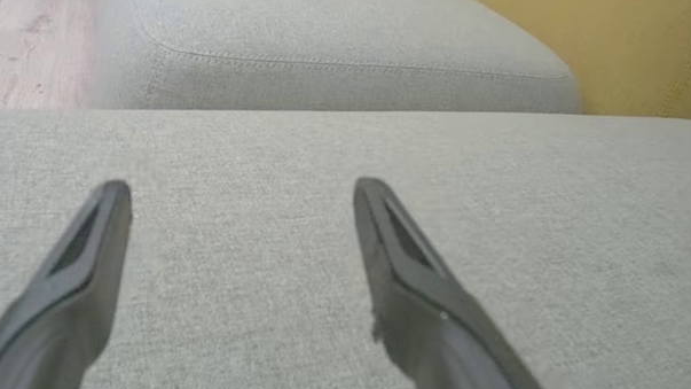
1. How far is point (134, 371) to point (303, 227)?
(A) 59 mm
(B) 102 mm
(B) 102 mm
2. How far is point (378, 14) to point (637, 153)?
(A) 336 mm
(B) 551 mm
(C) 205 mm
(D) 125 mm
(A) 336 mm
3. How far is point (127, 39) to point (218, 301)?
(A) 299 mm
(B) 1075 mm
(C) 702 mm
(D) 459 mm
(D) 459 mm
